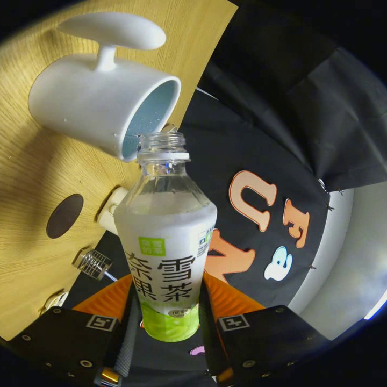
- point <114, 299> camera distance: 9 cm.
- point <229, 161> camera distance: 86 cm.
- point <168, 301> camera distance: 9 cm.
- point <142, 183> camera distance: 9 cm.
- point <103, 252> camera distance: 57 cm.
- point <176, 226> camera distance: 8 cm.
